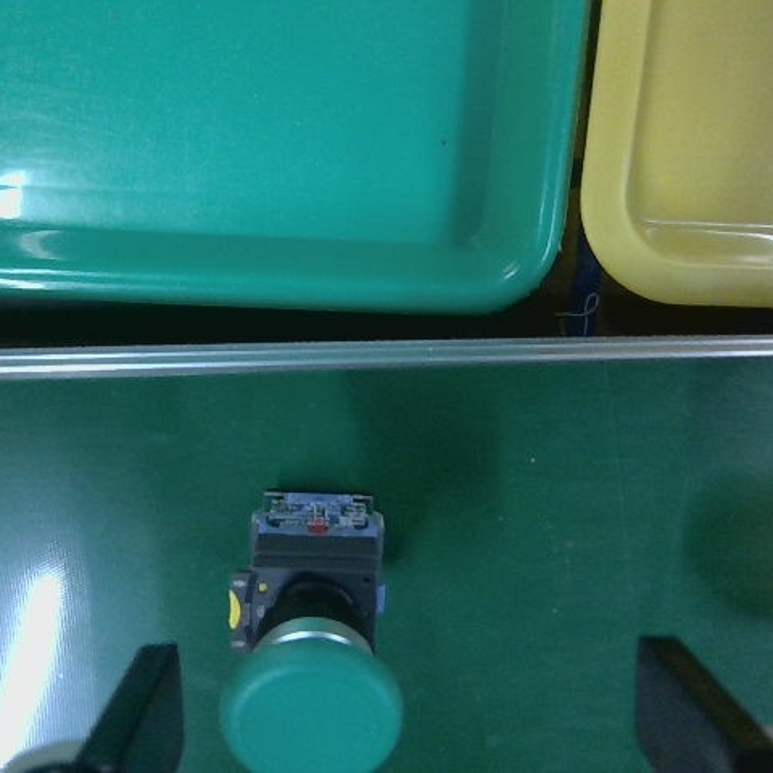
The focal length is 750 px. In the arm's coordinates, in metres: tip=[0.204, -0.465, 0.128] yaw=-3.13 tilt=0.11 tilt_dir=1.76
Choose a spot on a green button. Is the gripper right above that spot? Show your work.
Green button: pixel (310, 704)
Going straight down, the gripper lands at: (388, 564)
Gap right in the picture ≈ -0.020 m
Gap up in the picture ≈ -0.014 m
Picture right, in the arm's axes = (cos(yaw), sin(yaw)) = (cos(-3.13), sin(-3.13)) = (-1.000, -0.012)
Picture up, in the arm's axes = (-sin(yaw), cos(yaw)) = (0.012, -1.000)
Move = gap right × picture right + gap up × picture up = -0.020 × (-1.000, -0.012) + (-0.014) × (0.012, -1.000) = (0.020, 0.014) m
New position = tip + move = (0.204, -0.465) + (0.020, 0.014) = (0.224, -0.451) m
Distance to move = √(0.020² + 0.014²) = 0.024 m
Lined up (within 0.02 m)? 0.024 ≥ 0.02, so no
